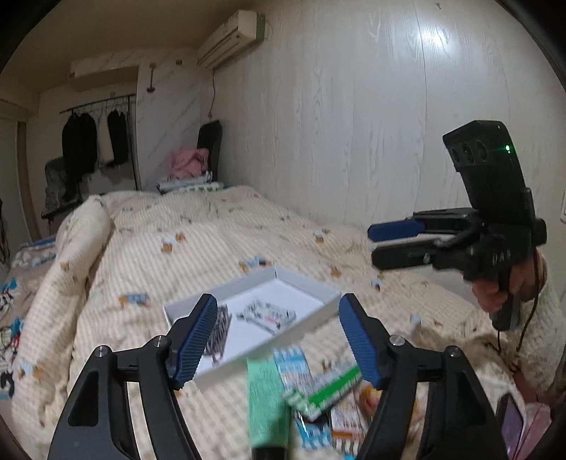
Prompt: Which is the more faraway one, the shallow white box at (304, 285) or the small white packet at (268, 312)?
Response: The shallow white box is further.

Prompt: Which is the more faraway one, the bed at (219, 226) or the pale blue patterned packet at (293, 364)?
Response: The bed is further.

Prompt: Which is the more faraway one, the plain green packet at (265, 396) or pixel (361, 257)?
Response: Pixel (361, 257) is further.

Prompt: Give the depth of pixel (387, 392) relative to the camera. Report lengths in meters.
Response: That's 0.052 m.

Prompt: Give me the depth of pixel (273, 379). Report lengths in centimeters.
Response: The camera is 21.5 cm from pixel (273, 379).

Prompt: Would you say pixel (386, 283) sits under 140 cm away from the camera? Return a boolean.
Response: True

